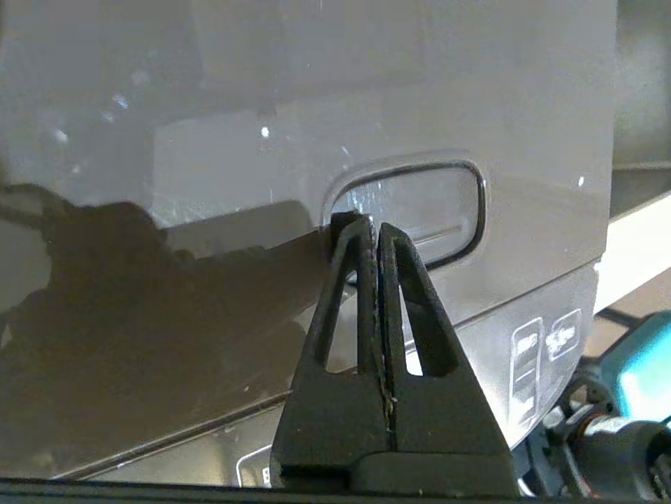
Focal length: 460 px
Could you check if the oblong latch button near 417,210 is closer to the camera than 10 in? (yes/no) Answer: yes
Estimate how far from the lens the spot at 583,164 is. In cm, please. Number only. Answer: 20.2
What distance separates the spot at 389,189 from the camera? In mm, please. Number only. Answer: 148
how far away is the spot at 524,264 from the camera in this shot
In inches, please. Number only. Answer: 7.6
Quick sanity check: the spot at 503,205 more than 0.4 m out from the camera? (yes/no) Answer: no
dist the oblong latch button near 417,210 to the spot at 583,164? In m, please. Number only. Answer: 0.097
